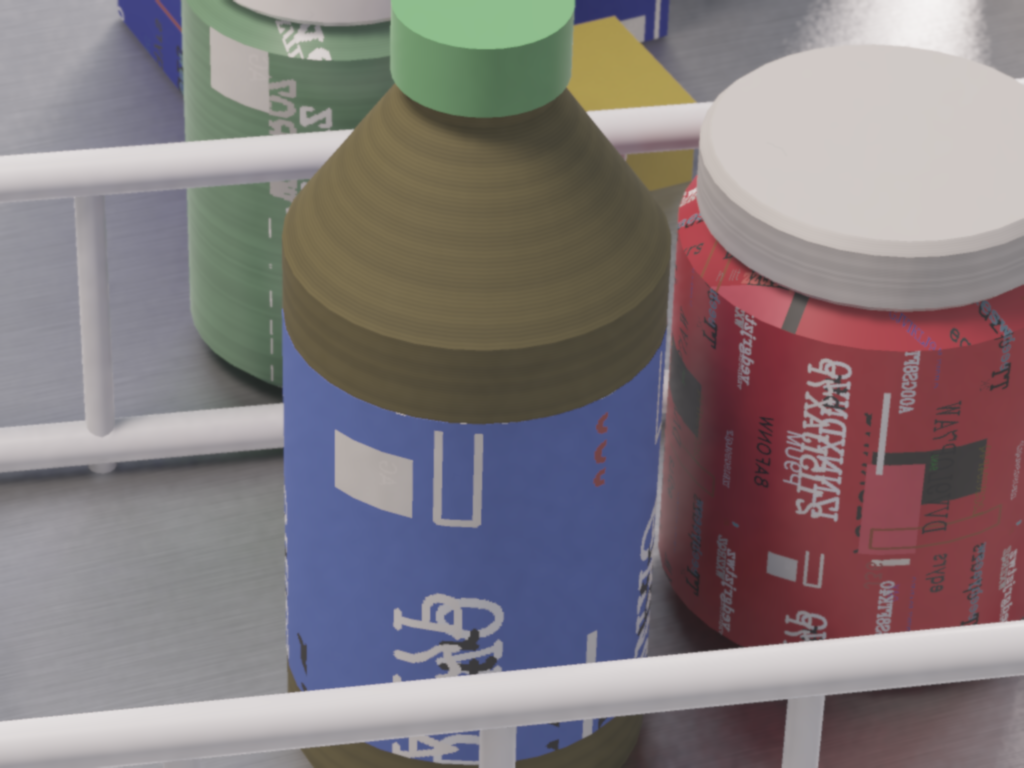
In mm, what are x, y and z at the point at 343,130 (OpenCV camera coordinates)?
(-32, -49, 739)

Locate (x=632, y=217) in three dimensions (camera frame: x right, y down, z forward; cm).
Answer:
(2.0, -2.8, 64.4)

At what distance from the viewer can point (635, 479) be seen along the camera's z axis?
26.15 inches

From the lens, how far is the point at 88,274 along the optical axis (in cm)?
74.2

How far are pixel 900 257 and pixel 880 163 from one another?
0.087 ft

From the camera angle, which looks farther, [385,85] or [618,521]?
[385,85]

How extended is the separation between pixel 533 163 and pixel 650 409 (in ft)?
0.18

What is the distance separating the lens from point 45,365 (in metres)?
0.80

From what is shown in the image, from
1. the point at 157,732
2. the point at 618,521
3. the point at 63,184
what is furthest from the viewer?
the point at 63,184

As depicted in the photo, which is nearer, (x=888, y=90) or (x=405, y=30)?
(x=405, y=30)

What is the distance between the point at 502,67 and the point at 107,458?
182mm

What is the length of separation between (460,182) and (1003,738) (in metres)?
0.17

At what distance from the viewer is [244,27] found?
0.74 metres

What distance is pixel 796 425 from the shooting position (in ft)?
2.26

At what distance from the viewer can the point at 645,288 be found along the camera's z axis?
25.27 inches

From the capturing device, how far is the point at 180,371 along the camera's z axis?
79.9cm

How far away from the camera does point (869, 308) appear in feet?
2.21
